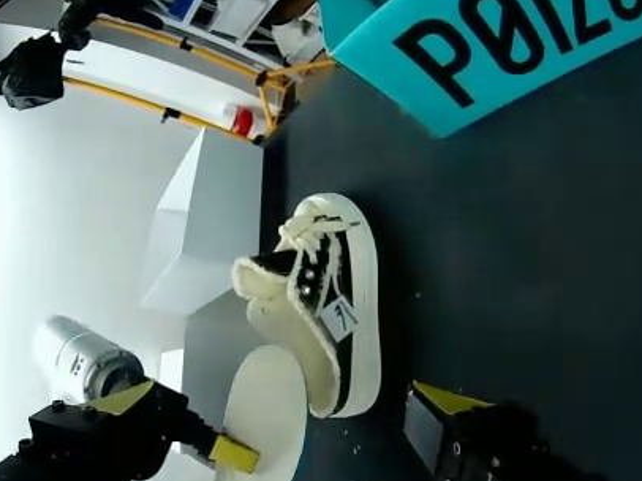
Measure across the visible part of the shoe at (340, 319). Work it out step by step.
True size ≈ 19.0 cm
Edge pixels: (280, 229), (382, 382)
Size in pixels = sqrt((382 - 280)^2 + (382 - 229)^2) = 184 px
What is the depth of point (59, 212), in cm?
153.5
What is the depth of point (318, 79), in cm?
187.6
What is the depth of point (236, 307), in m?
0.63
